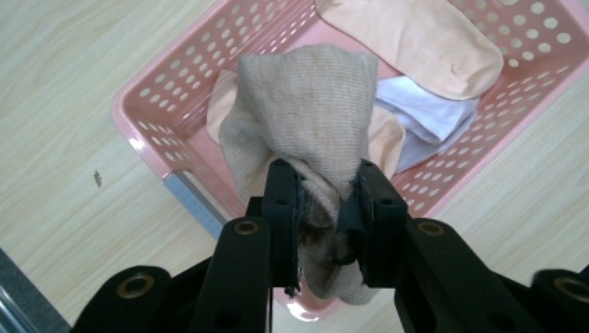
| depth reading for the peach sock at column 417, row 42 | 28.9 centimeters |
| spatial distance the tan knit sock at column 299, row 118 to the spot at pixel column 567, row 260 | 36.2 centimeters |
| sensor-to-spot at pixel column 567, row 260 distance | 30.3 centimeters |
